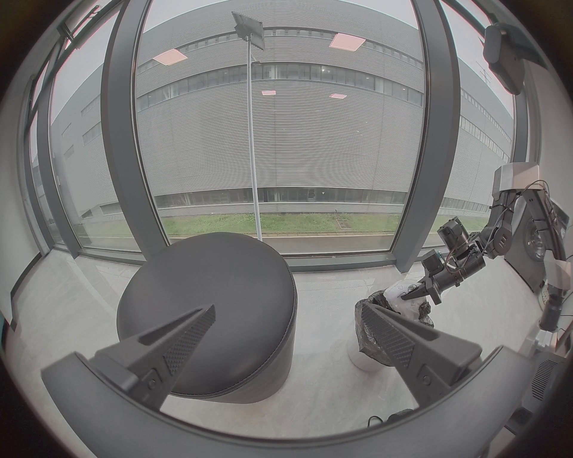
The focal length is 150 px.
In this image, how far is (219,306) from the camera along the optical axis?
0.180 metres

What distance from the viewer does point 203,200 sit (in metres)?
0.661

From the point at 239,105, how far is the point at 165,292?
2.079 feet

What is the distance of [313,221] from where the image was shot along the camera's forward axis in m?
0.759

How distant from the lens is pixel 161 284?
0.635 ft

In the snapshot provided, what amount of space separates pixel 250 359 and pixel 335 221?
71.6 cm

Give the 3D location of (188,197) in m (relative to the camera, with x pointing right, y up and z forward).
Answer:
(-0.464, 0.152, 0.644)

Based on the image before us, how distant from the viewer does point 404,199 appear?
710 mm

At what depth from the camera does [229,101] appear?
0.460 m

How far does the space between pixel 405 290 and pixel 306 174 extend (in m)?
0.547

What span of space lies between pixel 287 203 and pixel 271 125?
0.337m

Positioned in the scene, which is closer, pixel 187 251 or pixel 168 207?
pixel 187 251

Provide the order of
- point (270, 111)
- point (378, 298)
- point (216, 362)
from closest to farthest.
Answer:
1. point (216, 362)
2. point (378, 298)
3. point (270, 111)

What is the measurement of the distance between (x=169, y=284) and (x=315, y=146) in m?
0.640

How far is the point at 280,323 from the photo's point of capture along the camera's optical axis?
6.77 inches

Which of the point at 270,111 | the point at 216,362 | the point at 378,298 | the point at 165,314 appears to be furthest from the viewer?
the point at 270,111

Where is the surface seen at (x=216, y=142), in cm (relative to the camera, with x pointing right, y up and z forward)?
(-28.2, 35.1, 53.6)

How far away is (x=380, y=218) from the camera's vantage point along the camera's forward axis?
76.7 cm

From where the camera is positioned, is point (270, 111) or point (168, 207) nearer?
point (270, 111)

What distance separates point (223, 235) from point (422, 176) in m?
0.893

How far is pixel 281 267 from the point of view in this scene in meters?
0.250

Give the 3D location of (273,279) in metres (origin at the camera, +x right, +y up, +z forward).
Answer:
(-0.021, -0.074, 0.224)

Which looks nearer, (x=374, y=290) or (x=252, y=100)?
(x=252, y=100)
